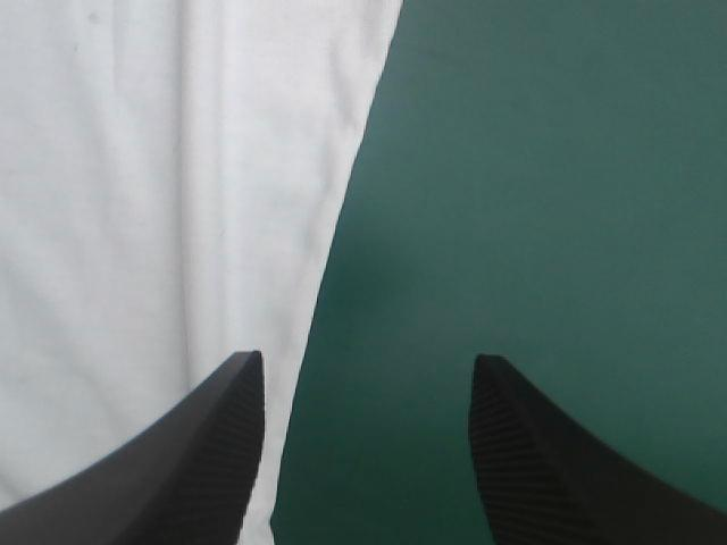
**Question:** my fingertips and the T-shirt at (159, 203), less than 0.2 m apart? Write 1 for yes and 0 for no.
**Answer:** 1

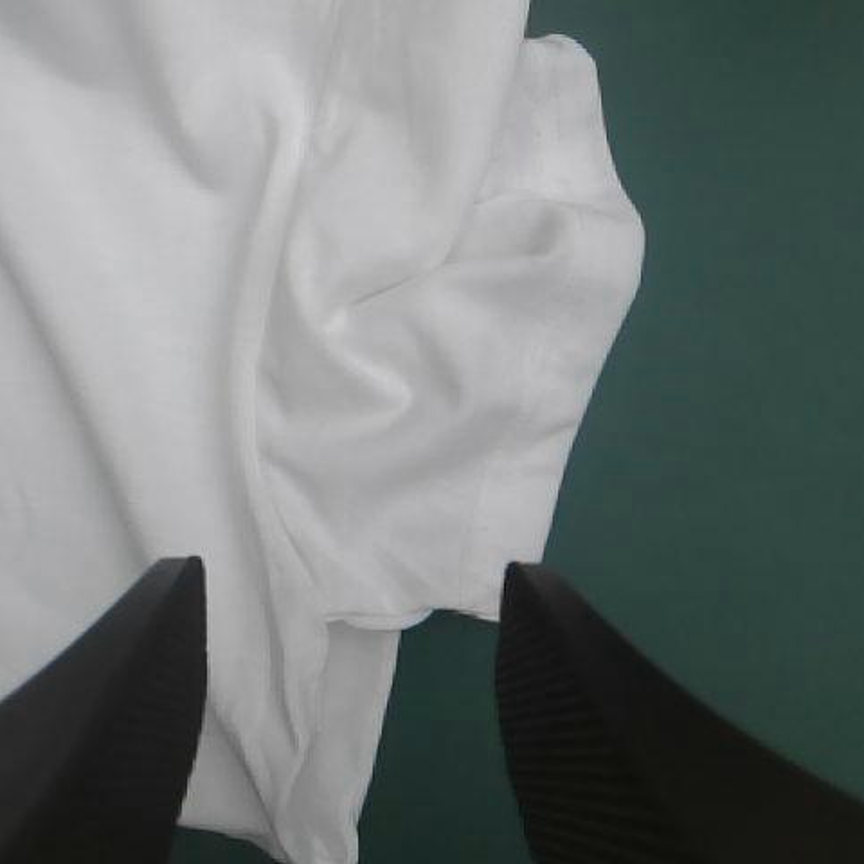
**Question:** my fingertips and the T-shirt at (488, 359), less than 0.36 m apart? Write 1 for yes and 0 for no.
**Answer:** 1

